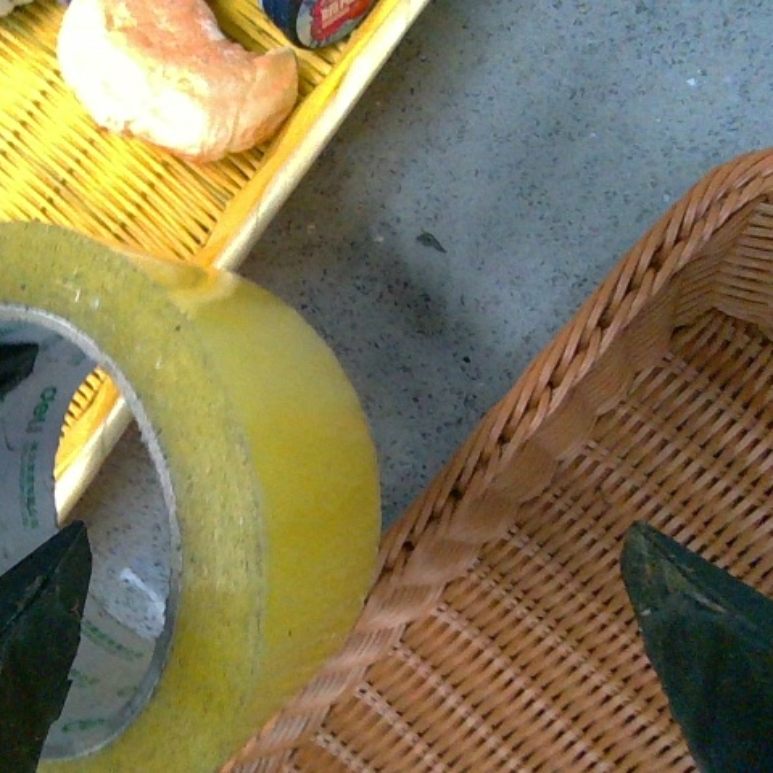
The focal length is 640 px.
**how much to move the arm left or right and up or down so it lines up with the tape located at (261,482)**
Left by 0.012 m, up by 0.011 m

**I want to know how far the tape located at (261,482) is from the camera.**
0.095 m

